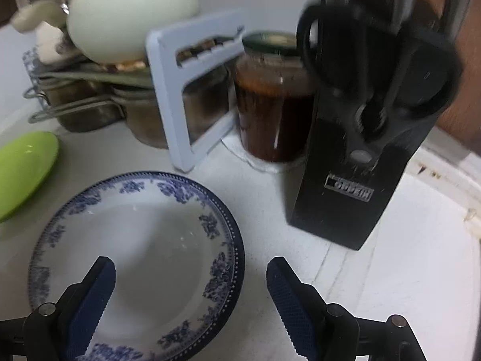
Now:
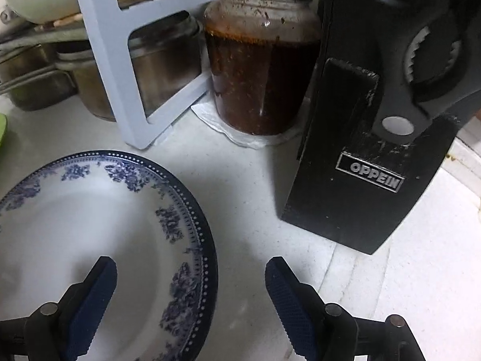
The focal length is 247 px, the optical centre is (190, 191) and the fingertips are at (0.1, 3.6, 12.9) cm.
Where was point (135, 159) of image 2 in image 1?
[181, 179]
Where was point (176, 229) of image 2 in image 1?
[215, 229]
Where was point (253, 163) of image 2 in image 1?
[270, 184]
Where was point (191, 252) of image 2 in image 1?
[226, 244]
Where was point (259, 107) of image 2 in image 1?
[274, 142]
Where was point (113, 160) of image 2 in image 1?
[163, 179]
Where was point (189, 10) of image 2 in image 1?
[222, 63]
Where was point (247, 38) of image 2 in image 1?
[266, 92]
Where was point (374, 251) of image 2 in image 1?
[360, 248]
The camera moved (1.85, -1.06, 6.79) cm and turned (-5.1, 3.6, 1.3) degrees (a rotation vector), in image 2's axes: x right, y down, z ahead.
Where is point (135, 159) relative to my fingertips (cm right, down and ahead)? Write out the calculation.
Same point in image 1: (181, 179)
Lens distortion: small
Corrected for the turn = (181, 179) rotated by (5.1, -3.6, -1.3) degrees = (165, 157)
Shift in x = 165 - 135 = 30 px
Pixels from centre = 165 - 190 = -25 px
Depth = (focal length * move right - pixels from centre * move ahead) / shift = (247 * 1.85 - (-25) * 6.79) / 30 = (456.95 - (-169.75)) / 30 = 626.7 / 30 = 20.9 cm
Right of the camera: about -4.8 cm
Down from the camera: about -2.8 cm
From the fingertips = (right, down, depth) - fingertips = (-4.8, -2.8, 20.9) - (0.1, 3.6, 12.9) = (-4.9, -6.4, 8.0) cm
Between the fingers? no
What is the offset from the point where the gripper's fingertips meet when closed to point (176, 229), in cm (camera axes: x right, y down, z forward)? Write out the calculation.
Same point in image 1: (215, 229)
Lens distortion: small
Corrected for the turn = (215, 229) rotated by (5.1, -3.6, -1.3) degrees = (200, 206)
Shift in x = 200 - 176 = 24 px
Pixels from centre = 200 - 190 = 10 px
Depth = (focal length * move right - pixels from centre * move ahead) / shift = (247 * 1.85 - 10 * 6.79) / 24 = (456.95 - 67.9) / 24 = 389.05 / 24 = 16.2 cm
Right of the camera = (x - centre x) * depth / focal length = (176 - 190) * 16.2 / 247 = -0.9 cm
Down from the camera = (y - centre y) * depth / focal length = (229 - 191) * 16.2 / 247 = 2.5 cm
From the fingertips = (right, down, depth) - fingertips = (-0.9, 2.5, 16.2) - (0.1, 3.6, 12.9) = (-1.0, -1.1, 3.3) cm
Between the fingers? no
